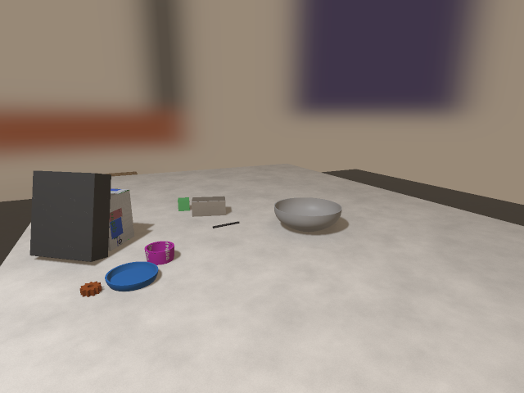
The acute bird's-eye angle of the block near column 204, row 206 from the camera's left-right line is 9°.
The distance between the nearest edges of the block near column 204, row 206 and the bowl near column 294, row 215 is 10.2 cm.
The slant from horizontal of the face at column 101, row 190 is 90°.
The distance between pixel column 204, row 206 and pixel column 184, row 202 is 5.5 cm.
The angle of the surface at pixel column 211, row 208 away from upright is 0°.
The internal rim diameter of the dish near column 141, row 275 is 5.2 cm.
